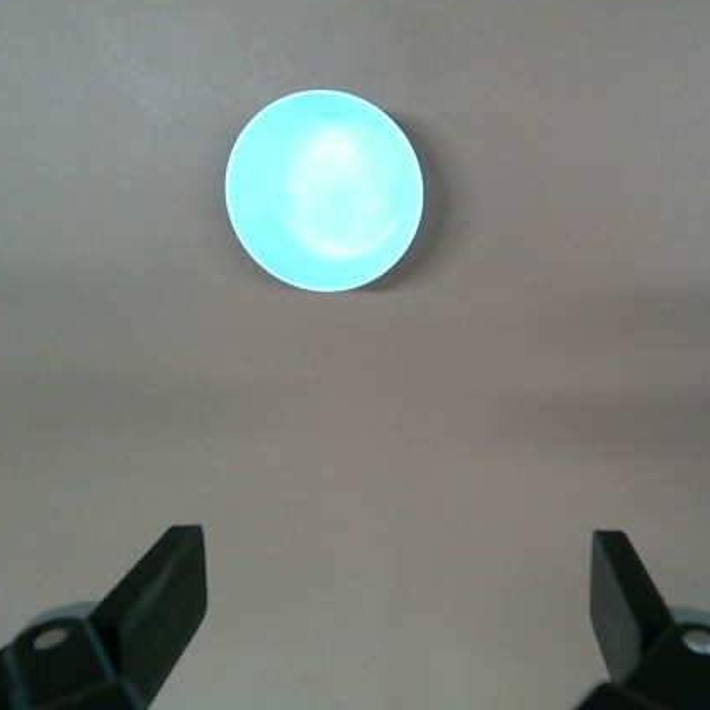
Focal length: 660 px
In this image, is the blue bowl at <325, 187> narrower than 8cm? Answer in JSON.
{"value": false}
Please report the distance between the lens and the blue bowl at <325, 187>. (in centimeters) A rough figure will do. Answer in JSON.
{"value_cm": 43}
